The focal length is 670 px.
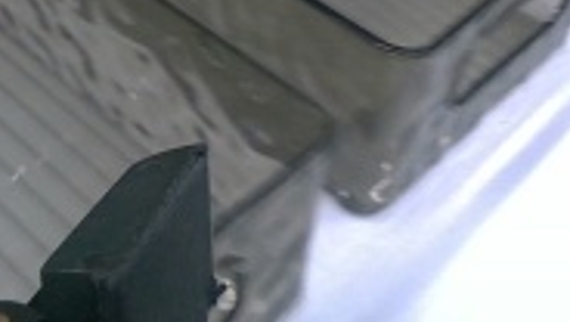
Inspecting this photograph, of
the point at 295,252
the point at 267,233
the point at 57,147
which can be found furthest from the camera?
the point at 57,147

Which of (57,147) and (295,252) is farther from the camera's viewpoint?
(57,147)

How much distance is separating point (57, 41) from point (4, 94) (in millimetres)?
31

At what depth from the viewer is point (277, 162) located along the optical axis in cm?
18.8

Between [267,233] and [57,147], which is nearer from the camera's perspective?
[267,233]

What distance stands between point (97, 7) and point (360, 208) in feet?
0.357

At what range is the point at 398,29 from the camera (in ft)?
0.991

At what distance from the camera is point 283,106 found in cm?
17.0

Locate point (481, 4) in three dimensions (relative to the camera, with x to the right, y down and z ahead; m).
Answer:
(0.058, -0.046, 0.192)

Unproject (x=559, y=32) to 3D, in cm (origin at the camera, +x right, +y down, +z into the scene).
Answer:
(11.7, -5.5, 27.6)

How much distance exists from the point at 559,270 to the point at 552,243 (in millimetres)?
11

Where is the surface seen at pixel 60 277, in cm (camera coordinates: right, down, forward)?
(-2.2, 1.2, 7.0)

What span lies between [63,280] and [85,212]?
0.166 metres

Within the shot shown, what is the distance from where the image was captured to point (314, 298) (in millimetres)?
216

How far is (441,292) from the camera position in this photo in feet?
0.719

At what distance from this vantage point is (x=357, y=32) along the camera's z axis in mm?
181

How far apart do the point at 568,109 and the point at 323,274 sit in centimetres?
13.4

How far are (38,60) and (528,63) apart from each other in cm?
19.6

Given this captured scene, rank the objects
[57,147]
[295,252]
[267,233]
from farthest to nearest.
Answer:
1. [57,147]
2. [295,252]
3. [267,233]

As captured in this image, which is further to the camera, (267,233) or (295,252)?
(295,252)

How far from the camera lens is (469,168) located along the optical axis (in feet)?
0.828

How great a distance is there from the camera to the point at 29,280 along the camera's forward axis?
0.702ft

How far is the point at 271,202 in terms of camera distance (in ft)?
0.493
